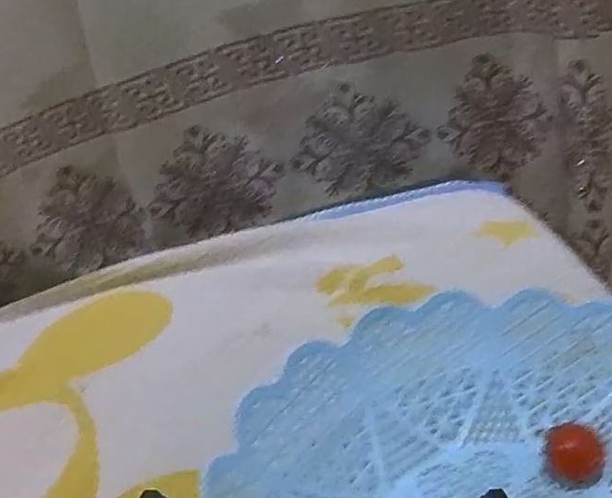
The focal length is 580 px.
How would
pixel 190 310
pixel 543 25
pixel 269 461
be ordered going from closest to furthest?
1. pixel 269 461
2. pixel 190 310
3. pixel 543 25

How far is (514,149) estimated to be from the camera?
60.9 centimetres

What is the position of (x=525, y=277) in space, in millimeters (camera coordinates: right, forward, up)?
(149, 370, -16)

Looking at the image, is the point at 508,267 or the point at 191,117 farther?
the point at 191,117

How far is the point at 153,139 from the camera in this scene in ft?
1.876

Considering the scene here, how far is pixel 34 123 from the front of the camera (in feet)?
1.821

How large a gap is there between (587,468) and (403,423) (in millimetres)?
92

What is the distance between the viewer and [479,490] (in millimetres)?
229

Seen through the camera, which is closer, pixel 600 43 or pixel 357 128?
pixel 600 43

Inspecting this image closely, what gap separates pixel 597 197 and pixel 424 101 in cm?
20.2

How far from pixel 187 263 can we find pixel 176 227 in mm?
99

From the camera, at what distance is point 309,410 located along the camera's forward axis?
0.252 metres

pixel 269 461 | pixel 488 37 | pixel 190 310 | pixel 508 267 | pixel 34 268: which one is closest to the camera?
pixel 269 461

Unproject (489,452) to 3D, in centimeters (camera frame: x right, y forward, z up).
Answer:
(8.7, 24.9, -9.4)

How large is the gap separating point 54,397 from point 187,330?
117mm

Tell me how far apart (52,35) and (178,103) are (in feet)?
0.504

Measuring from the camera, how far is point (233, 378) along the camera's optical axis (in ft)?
1.185

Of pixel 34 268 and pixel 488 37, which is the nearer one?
pixel 488 37

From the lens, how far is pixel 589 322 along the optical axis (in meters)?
0.250

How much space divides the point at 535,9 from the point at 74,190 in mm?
516

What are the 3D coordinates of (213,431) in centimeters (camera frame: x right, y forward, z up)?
(-5.6, 32.3, -10.6)

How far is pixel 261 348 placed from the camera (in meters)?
0.381

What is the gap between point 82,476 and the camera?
318 mm
